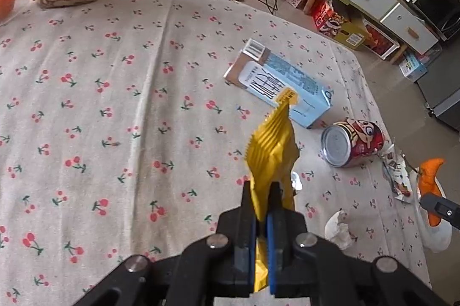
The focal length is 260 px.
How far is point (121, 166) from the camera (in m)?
0.189
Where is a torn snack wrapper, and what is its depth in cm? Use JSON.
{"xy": [272, 153], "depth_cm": 10.5}
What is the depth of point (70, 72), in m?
0.200
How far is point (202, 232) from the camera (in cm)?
20.0
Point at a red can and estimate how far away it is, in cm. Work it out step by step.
Location: (348, 142)
Opposite edges: (343, 121), (359, 160)
Size in the image = √((359 - 343)² + (160 - 121)²) = 42 px
Physical size ≈ 5.0 cm
Depth = focal length · physical size / size in the image = 260 · 5.0 / 42 = 31.0 cm
